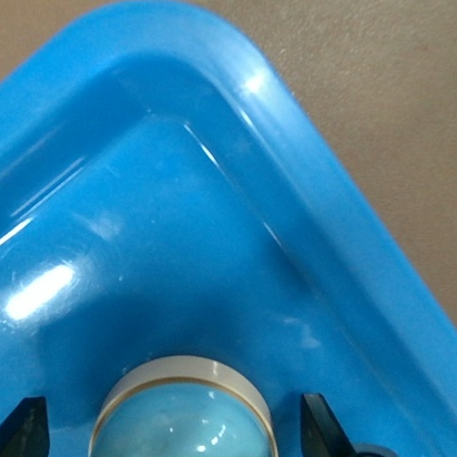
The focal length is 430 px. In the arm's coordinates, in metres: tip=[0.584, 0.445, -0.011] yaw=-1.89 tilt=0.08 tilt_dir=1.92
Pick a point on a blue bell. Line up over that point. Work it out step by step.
Blue bell: pixel (183, 445)
Where the gripper would land: (174, 403)
Gap right in the image ≈ 0.008 m
Gap up in the image ≈ 0.013 m, after correcting for the viewing angle (in raw pixels, the point is below the landing spot)
Image right, in the arm's axes = (cos(yaw), sin(yaw)) = (cos(-1.89), sin(-1.89)) = (-0.314, -0.949)
Image up, in the arm's axes = (-sin(yaw), cos(yaw)) = (0.949, -0.314)
Move = gap right · image right + gap up · image up = 0.008 · (-0.314, -0.949) + 0.013 · (0.949, -0.314) = (0.010, -0.012) m
New position = tip + move = (0.584, 0.445) + (0.010, -0.012) = (0.594, 0.433) m
Distance to move = √(0.010² + (-0.012)²) = 0.016 m
Lined up already (within 0.02 m)? 0.016 < 0.02, so yes
